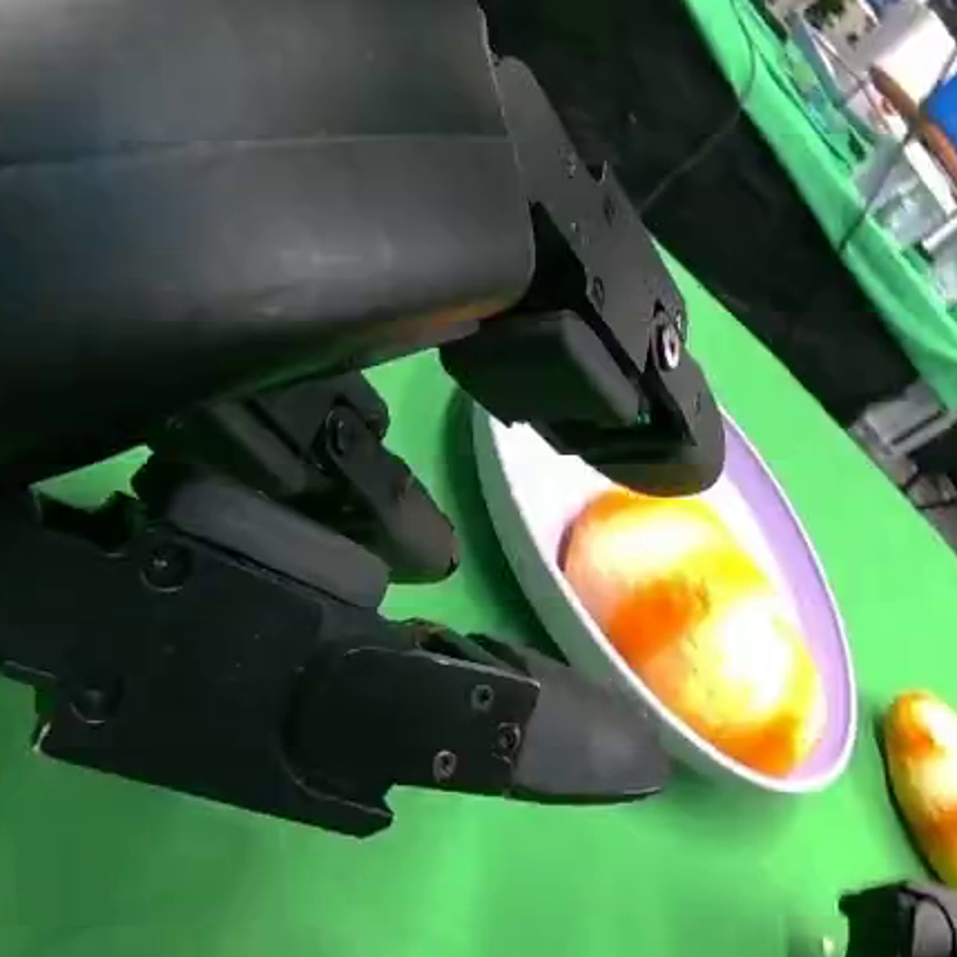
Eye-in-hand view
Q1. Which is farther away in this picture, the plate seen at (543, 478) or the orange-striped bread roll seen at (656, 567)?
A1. plate

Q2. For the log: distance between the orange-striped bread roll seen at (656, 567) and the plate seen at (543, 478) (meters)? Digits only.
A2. 0.070

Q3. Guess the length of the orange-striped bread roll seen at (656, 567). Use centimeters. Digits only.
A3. 10.0

